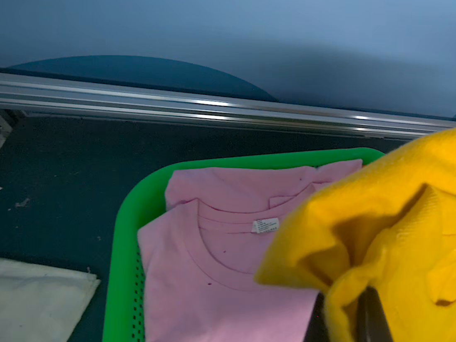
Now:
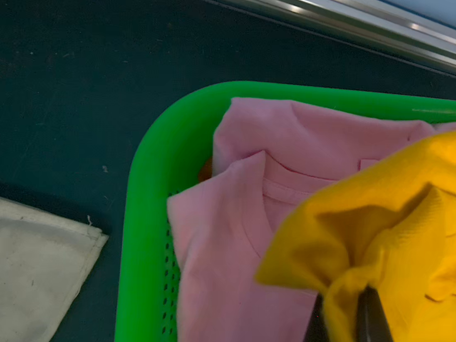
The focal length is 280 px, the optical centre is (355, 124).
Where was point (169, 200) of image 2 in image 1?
[138, 231]
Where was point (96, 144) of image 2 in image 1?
[94, 223]
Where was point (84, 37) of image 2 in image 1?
[89, 159]
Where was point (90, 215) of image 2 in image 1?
[89, 267]
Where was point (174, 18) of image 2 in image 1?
[146, 137]
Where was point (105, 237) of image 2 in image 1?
[99, 280]
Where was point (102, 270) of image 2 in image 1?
[96, 303]
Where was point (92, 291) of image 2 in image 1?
[89, 318]
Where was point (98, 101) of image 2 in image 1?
[96, 196]
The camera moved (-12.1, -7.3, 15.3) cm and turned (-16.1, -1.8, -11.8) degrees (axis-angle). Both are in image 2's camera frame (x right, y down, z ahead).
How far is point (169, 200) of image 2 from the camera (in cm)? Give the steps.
Same point in image 1: (138, 231)
Lens distortion: small, but non-square pixels can throw off triangulation
Depth ≈ 17.4 cm
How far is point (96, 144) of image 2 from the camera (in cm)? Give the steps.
Same point in image 1: (94, 223)
Lens distortion: small, but non-square pixels can throw off triangulation
Depth ≈ 23.6 cm
